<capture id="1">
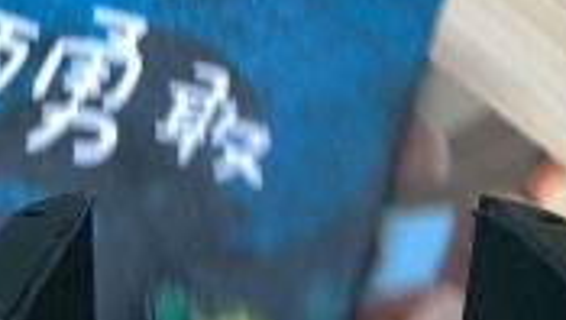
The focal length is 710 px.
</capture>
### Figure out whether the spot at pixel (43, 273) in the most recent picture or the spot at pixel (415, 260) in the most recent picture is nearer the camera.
spot at pixel (43, 273) in the most recent picture

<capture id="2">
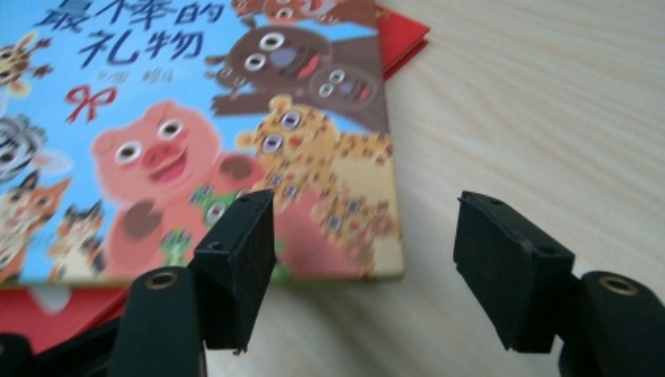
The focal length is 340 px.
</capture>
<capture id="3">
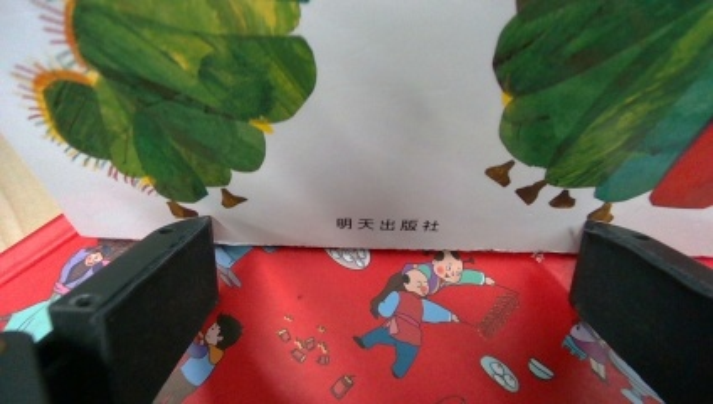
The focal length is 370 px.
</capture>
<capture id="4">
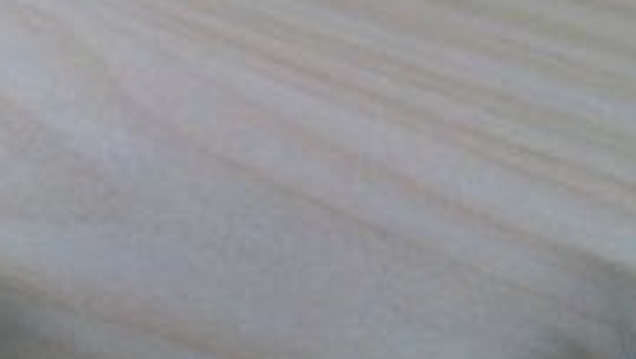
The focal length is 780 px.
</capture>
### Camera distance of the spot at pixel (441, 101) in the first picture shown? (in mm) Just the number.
143

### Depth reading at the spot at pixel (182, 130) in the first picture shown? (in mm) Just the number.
130

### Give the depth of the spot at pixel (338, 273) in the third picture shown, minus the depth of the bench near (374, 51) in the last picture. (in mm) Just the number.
-29

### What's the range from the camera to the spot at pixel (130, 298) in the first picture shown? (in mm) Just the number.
114

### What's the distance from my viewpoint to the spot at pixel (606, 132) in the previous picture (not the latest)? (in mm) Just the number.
64

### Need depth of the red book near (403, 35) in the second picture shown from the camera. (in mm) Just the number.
198

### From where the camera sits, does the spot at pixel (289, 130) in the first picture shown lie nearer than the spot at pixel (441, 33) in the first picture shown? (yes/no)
yes

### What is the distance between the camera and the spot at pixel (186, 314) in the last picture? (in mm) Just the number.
101

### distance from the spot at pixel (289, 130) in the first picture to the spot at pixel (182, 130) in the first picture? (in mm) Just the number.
20

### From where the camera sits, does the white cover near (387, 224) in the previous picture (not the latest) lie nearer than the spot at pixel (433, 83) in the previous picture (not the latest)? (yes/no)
no

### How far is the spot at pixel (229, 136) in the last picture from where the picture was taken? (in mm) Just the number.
116

